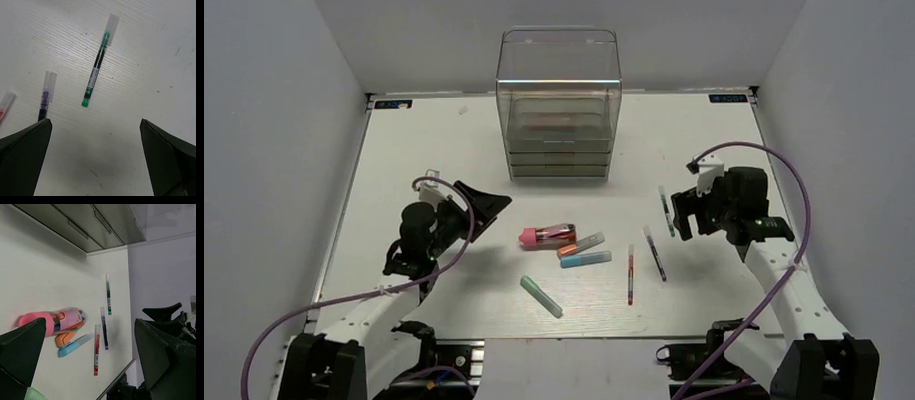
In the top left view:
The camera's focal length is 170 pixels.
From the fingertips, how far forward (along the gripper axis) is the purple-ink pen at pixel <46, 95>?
roughly 8.1 centimeters
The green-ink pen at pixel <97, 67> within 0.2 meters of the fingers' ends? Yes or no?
yes
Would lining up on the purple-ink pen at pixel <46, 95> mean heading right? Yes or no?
no
